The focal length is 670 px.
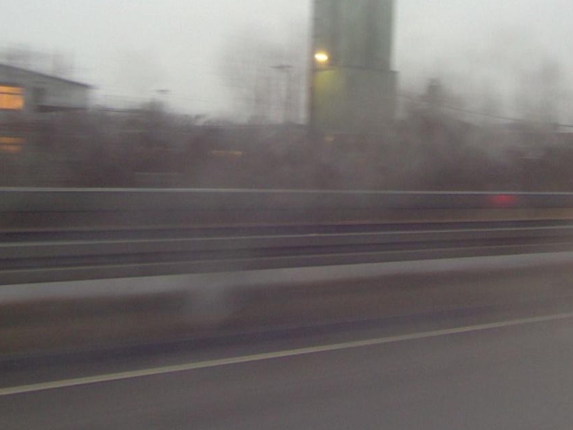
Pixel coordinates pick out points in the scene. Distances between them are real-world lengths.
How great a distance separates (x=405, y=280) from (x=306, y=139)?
18145 mm

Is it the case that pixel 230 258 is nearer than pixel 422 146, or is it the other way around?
pixel 230 258

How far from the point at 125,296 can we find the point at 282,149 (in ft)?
59.3

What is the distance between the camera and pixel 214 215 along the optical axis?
22.3 feet

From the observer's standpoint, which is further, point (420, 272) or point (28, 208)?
point (420, 272)

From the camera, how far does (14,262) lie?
5.36 m

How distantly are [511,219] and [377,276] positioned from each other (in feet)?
7.80

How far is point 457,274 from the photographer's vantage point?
8072 mm

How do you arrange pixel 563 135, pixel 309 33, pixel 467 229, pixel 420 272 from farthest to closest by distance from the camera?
pixel 563 135 → pixel 309 33 → pixel 420 272 → pixel 467 229

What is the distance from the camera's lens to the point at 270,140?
25276 mm

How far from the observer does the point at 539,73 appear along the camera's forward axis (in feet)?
100

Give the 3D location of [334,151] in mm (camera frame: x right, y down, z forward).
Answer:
(1819, -2293, 24996)

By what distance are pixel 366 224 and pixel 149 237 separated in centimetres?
294

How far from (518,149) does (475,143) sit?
3.46m

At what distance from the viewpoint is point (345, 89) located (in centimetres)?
2486

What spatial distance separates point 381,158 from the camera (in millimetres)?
27263

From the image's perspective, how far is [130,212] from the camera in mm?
6008

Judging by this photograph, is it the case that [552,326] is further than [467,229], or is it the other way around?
[467,229]

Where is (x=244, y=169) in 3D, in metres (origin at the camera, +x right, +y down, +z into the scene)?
(-1.41, -1.47, 22.42)

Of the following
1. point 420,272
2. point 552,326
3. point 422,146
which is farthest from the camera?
point 422,146

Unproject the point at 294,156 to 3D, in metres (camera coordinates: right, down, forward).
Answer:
(0.28, -1.99, 23.44)

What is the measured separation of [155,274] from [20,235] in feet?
4.15

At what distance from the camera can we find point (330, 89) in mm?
26734
